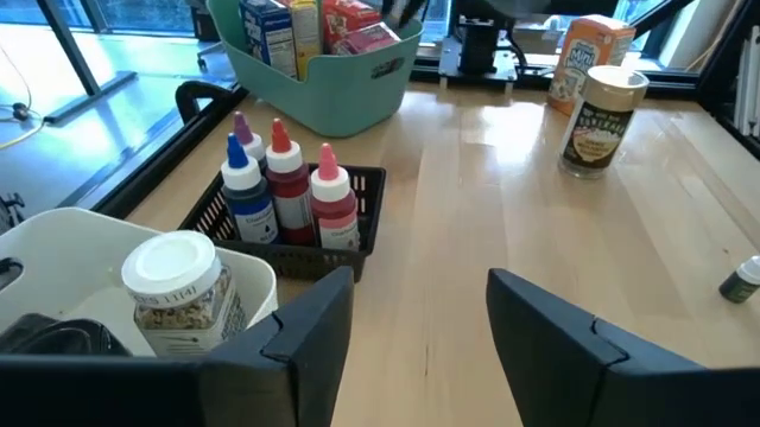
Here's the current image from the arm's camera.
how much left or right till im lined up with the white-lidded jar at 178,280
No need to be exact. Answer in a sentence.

The side offset from the fingertips to the white-lidded jar at 178,280 works out to 11 cm to the left.

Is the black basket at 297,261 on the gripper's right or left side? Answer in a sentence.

The black basket is positioned to the gripper's left.

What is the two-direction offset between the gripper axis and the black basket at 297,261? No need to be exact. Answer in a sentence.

In gripper coordinates, pointing the fingers straight at the black basket at 297,261 calls for a shift of 8 cm to the left and 8 cm down.

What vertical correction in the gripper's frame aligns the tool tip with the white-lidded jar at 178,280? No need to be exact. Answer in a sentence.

In the gripper frame, the vertical correction needed to align with the white-lidded jar at 178,280 is 4 cm down.

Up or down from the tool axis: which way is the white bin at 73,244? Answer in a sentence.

To aim directly at the white bin at 73,244, the end effector must shift, in its own frame, down.

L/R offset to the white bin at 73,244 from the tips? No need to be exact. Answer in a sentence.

The TCP must translate sideways to align with the white bin, by 24 cm to the left.

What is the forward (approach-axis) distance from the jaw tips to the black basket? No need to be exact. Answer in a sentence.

In the gripper's forward direction, the gap from the tips to the black basket measures 18 cm.

